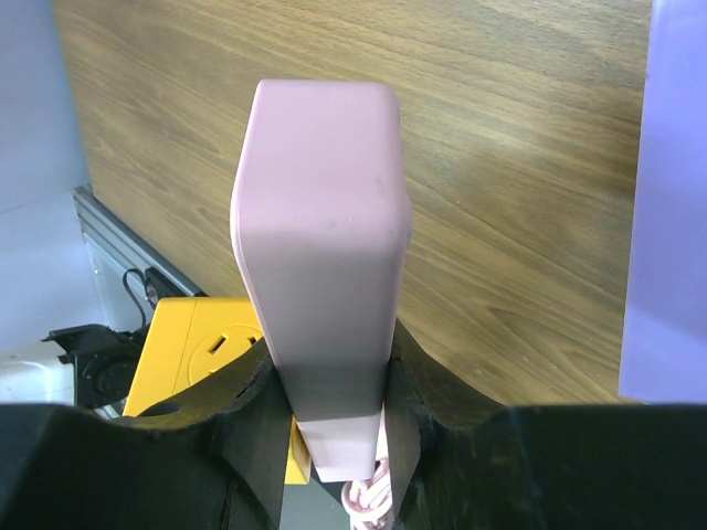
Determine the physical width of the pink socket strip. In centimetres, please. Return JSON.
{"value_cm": 2.9}
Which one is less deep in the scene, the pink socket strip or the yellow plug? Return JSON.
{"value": "pink socket strip"}
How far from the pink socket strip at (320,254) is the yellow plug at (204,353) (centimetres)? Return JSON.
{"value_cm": 9.9}
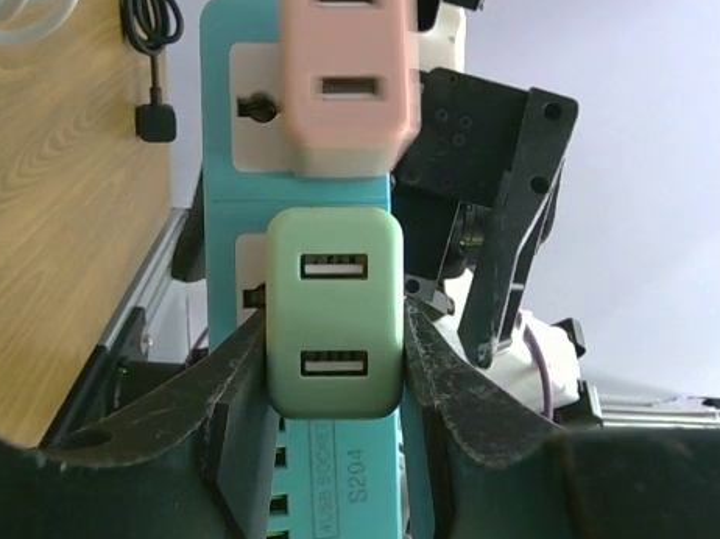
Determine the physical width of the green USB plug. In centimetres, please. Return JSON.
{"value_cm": 2.5}
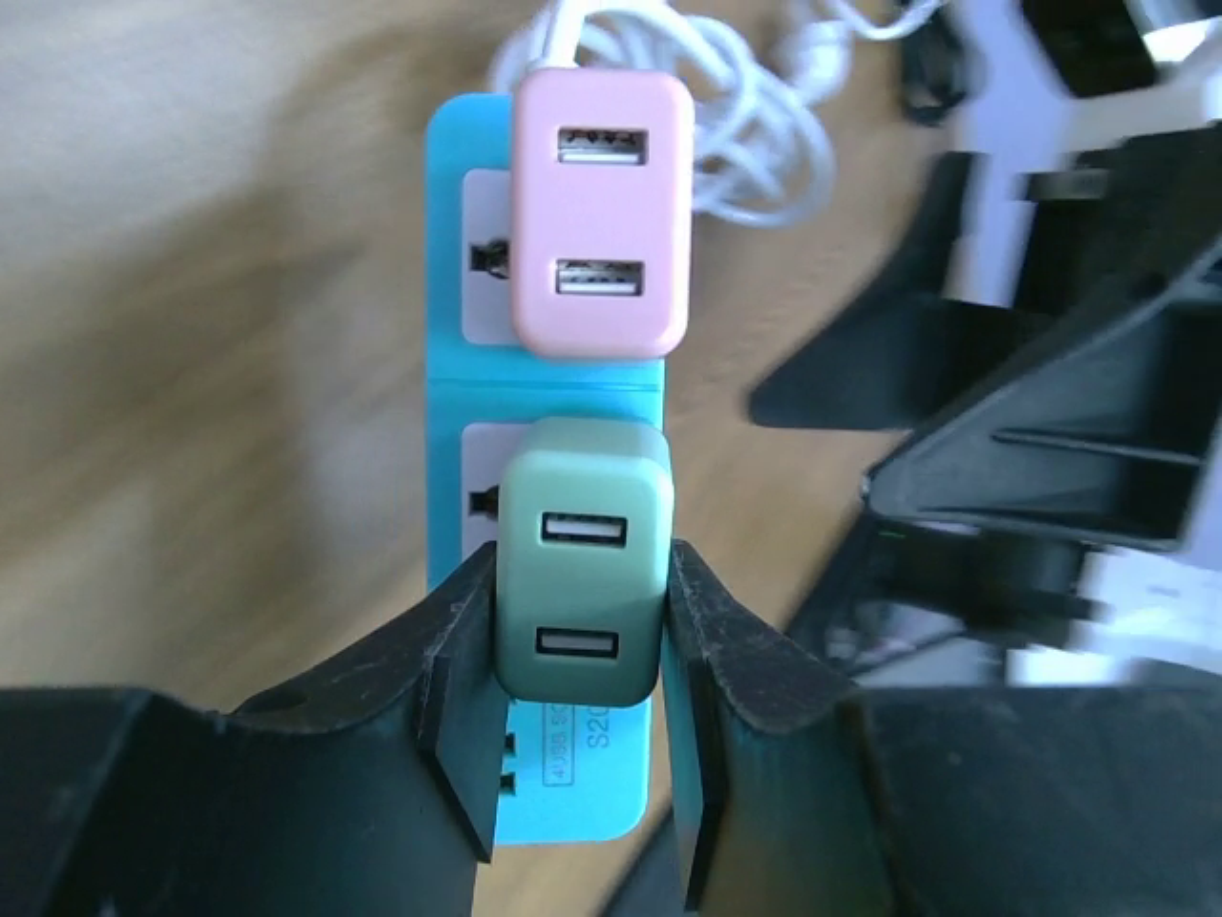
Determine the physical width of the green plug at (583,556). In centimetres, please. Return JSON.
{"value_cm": 2.7}
